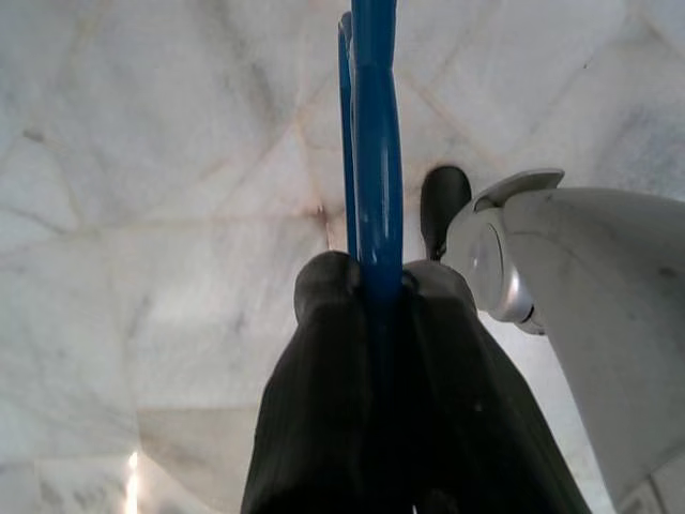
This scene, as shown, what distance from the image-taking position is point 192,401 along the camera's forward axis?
2.375 ft

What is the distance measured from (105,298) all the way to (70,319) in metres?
0.08

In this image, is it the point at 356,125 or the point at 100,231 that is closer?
the point at 356,125

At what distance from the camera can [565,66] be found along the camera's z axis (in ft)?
1.87

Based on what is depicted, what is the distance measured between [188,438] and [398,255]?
30.61 inches

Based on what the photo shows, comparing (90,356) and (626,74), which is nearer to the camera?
(626,74)

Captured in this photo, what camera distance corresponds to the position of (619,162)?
584 mm

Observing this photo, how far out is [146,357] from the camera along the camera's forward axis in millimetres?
725

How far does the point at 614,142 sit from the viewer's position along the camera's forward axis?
0.58 metres

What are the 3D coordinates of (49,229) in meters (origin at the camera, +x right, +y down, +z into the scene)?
(-0.473, -0.043, 0.689)

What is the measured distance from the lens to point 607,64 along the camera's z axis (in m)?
0.57

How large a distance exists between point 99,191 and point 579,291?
27.16 inches

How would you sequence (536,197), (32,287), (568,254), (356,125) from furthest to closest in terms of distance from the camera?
(32,287) → (536,197) → (568,254) → (356,125)

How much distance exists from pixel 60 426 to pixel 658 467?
0.92 m

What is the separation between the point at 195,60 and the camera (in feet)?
2.02

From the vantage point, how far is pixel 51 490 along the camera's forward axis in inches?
31.95

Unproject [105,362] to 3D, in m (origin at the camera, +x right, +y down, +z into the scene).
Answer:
(-0.414, 0.180, 0.741)

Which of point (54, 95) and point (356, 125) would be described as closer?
point (356, 125)

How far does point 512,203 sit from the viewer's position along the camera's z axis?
287 millimetres

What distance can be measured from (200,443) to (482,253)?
2.027ft

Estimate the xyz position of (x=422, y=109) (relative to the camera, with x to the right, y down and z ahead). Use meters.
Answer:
(0.100, -0.200, 0.594)

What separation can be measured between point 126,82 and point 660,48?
724 millimetres

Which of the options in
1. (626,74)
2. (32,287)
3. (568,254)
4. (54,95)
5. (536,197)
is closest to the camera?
(568,254)
